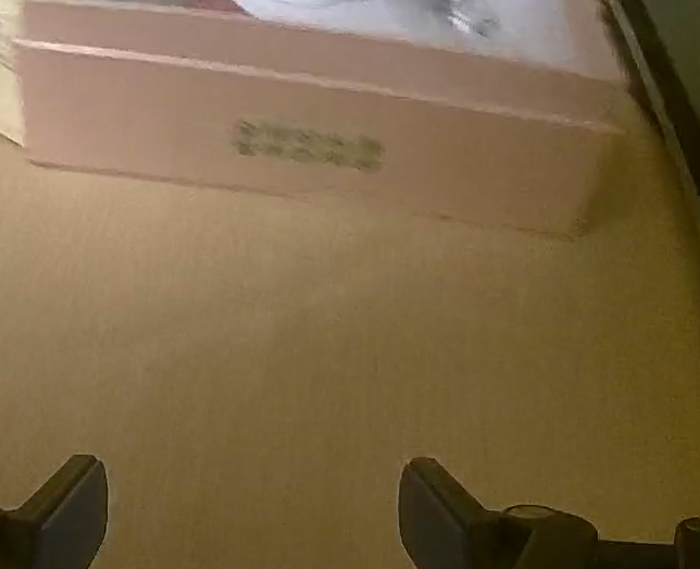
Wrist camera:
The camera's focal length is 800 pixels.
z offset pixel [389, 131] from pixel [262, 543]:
0.059 m
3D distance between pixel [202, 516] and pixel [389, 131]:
0.137 m
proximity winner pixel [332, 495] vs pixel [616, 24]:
pixel [332, 495]
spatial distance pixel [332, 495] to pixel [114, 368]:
0.075 m
